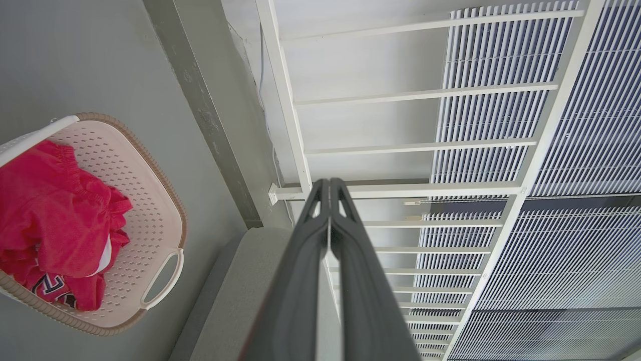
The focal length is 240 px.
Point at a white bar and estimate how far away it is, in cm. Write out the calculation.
Pixel: (548, 85)
Edges: (294, 104), (557, 84)
Size in pixels = √((557 - 294)² + (104 - 84)²) = 264 px
Real size ≈ 76.9 cm
Depth = focal length · real size / size in pixels = 240 · 76.9 / 264 = 69.9 cm
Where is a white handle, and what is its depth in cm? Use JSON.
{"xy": [145, 305], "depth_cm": 36.4}
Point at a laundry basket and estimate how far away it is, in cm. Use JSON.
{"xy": [112, 156], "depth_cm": 37.5}
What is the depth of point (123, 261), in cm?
42.5
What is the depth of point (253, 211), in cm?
91.0
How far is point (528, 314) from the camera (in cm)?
137.6
